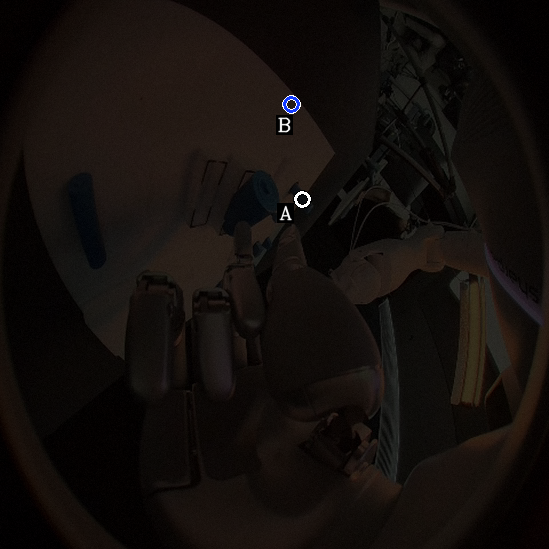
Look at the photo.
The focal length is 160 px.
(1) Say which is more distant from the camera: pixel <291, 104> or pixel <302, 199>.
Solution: pixel <302, 199>
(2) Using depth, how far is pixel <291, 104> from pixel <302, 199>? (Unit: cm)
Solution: about 12.1 centimeters
